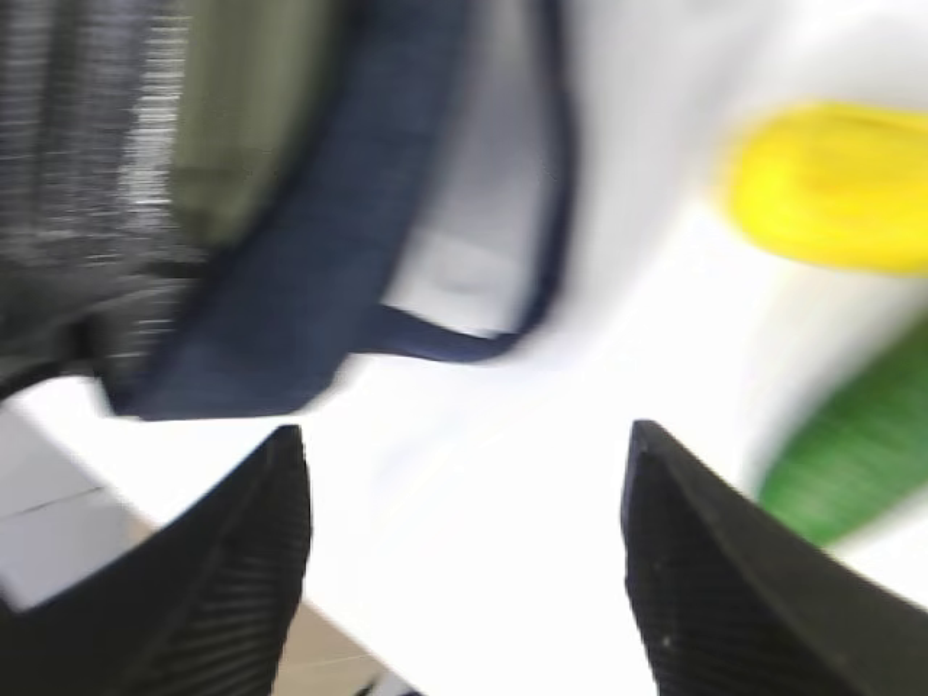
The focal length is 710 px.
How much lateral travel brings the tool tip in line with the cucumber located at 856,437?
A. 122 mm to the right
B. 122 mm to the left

A.

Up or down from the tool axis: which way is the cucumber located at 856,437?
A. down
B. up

A.

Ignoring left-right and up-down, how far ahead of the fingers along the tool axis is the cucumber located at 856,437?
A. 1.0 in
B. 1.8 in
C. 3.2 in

C.

